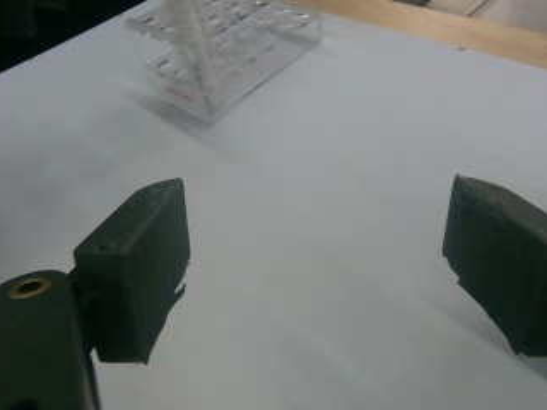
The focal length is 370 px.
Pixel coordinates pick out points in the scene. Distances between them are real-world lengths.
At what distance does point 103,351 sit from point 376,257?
17.1 cm

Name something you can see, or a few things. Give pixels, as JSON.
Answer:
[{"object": "clear rack", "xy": [221, 52]}]

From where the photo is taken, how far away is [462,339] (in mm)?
181

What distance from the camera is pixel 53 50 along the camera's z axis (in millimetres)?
447

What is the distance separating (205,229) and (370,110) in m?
0.164

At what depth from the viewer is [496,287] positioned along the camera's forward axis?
3.18 inches

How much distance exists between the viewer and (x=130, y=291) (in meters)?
0.071

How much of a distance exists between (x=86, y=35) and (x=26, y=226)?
0.975 feet

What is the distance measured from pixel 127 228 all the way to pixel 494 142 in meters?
0.268

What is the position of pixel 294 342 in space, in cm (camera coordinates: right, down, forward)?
(1.1, 7.2, 19.3)

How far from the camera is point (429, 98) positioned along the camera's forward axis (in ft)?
0.983

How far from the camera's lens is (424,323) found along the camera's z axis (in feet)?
0.619

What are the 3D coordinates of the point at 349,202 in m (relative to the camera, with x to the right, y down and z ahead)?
(0.051, -0.002, 0.245)

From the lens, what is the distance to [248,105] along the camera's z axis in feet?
1.073

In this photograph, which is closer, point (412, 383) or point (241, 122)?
point (412, 383)

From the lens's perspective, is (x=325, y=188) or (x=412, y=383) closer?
(x=412, y=383)

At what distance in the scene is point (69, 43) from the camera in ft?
1.493

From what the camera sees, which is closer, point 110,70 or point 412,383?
point 412,383
